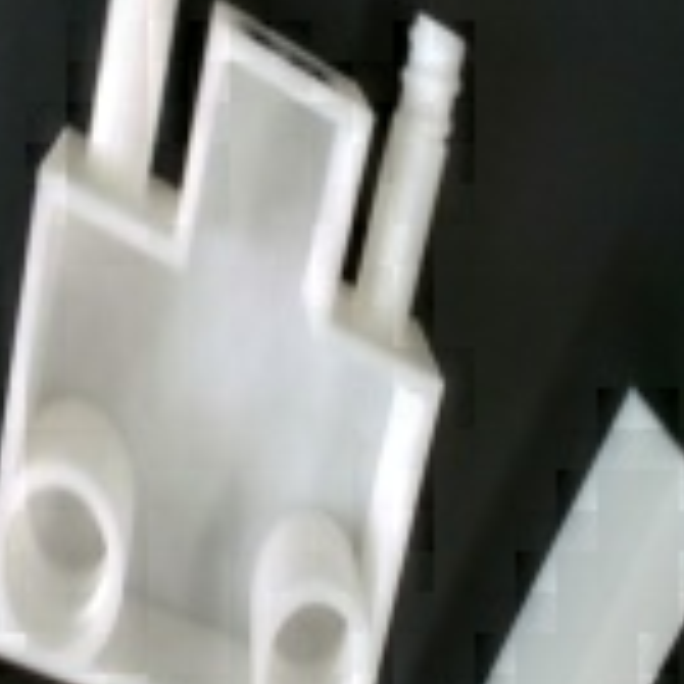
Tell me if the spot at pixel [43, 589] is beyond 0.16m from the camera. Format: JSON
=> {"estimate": true}
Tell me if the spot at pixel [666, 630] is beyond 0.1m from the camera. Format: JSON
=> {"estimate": true}
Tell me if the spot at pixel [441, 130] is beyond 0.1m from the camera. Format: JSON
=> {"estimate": true}
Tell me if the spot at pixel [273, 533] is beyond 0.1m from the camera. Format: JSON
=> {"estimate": true}
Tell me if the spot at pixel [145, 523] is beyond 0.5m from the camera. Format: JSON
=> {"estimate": false}
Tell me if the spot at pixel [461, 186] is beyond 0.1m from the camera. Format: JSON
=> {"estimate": true}
